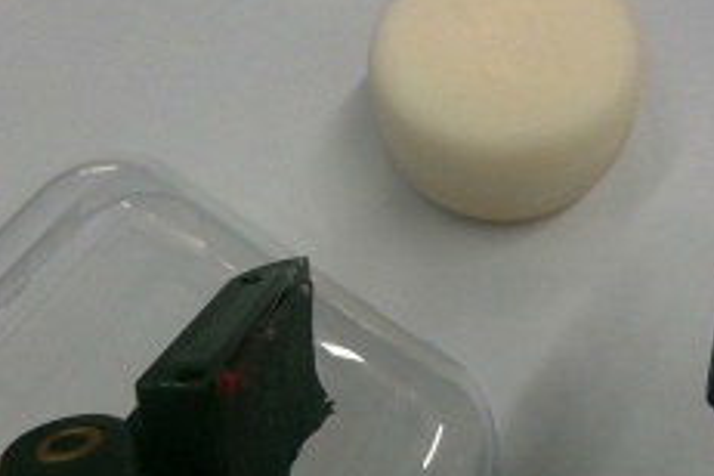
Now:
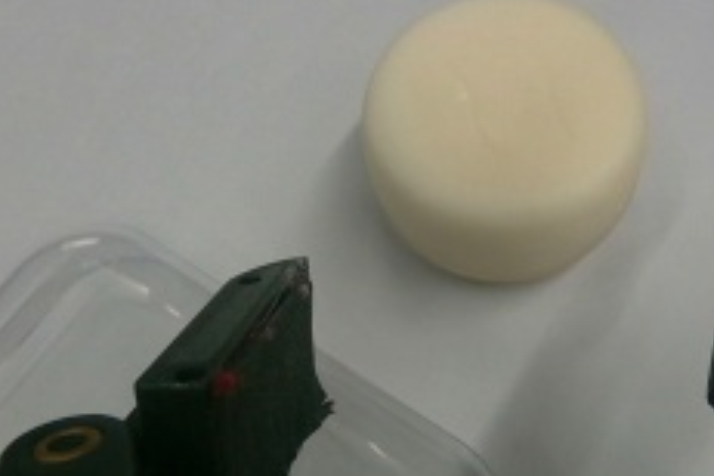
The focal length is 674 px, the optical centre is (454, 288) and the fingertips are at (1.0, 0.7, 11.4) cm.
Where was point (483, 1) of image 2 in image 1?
out of view
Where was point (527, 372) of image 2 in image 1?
[525, 310]
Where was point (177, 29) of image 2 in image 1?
out of view
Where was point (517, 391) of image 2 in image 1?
[514, 325]
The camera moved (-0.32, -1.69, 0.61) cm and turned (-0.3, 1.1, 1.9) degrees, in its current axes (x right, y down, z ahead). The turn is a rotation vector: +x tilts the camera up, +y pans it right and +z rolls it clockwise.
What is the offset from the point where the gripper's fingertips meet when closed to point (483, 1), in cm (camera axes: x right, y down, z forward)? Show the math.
In image 1: out of view, so can't triangulate
Depth by eye: about 15.8 cm
Right of the camera = (x - centre x) * depth / focal length = (483 - 454) * 15.8 / 674 = 0.7 cm
Down from the camera = (y - centre y) * depth / focal length = (1 - 288) * 15.8 / 674 = -6.7 cm
From the fingertips = (right, down, depth) - fingertips = (0.7, -6.7, 15.8) - (1.0, 0.7, 11.4) = (-0.3, -7.4, 4.4) cm
Between the fingers? no
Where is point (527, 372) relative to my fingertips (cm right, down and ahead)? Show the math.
In image 1: (525, 310)
Lens distortion: small
Without the rotation = (525, 310) rotated by (0.3, -1.1, -1.9) degrees = (513, 304)
Shift in y = 304 - 372 = -68 px
Pixels from centre = 304 - 288 = 16 px
Depth = (focal length * move down - pixels from centre * move ahead) / shift = (674 * (-1.69) - 16 * 0.61) / (-68) = (-1139.06 - 9.76) / (-68) = -1148.82 / (-68) = 16.9 cm
Right of the camera = (x - centre x) * depth / focal length = (527 - 454) * 16.9 / 674 = 1.8 cm
Down from the camera = (y - centre y) * depth / focal length = (372 - 288) * 16.9 / 674 = 2.1 cm
From the fingertips = (right, down, depth) - fingertips = (1.8, 2.1, 16.9) - (1.0, 0.7, 11.4) = (0.8, 1.4, 5.5) cm
Between the fingers? no
